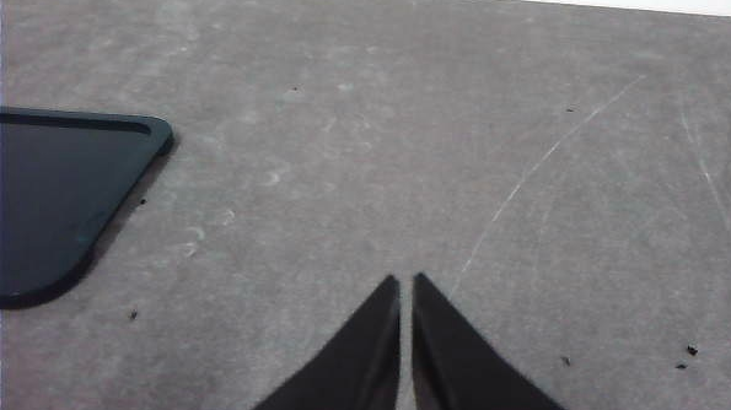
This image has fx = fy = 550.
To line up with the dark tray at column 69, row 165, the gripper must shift left.
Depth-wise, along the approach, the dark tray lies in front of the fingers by 20.6 cm.
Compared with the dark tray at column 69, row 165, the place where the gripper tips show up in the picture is lower.
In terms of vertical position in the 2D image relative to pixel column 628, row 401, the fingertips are further up.
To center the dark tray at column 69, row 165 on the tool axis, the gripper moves 20.0 cm to the left and 5.1 cm down.
